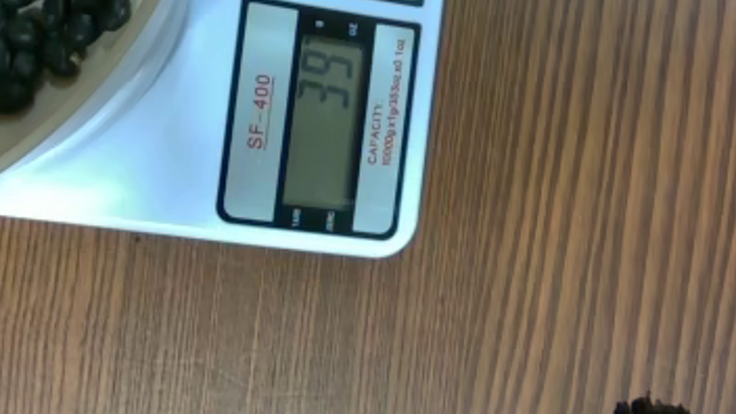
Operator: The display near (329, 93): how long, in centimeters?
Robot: Best guess, 5.1 cm.
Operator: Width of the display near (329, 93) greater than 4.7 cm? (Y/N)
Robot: N.
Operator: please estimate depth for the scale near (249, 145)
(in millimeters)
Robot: I'd say 202 mm.
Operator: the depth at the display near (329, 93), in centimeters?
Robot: 20.5 cm.
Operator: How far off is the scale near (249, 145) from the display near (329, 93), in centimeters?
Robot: roughly 2.9 cm
